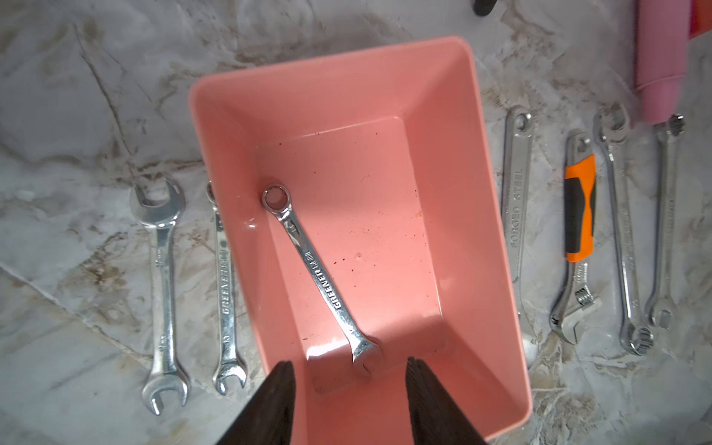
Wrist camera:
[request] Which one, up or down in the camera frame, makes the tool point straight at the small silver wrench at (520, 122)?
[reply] up
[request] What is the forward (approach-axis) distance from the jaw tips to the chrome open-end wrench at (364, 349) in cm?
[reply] 9.2 cm
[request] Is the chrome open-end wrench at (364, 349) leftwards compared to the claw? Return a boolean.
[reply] false
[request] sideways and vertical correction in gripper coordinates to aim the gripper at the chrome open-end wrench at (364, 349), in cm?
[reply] 1.1 cm right and 10.0 cm down
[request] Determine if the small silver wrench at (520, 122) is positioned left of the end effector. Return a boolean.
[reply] false
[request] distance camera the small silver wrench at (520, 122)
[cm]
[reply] 24.2 cm
